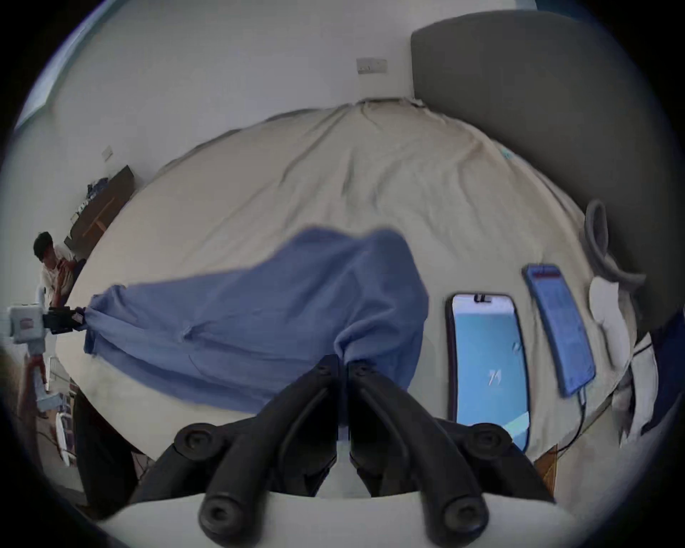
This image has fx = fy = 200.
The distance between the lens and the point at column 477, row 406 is 0.113 m.
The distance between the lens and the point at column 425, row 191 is 0.290 m.
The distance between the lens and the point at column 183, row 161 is 0.866 m.
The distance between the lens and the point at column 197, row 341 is 0.181 m.
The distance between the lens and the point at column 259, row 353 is 0.171 m.
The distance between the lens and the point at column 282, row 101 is 0.911 m.
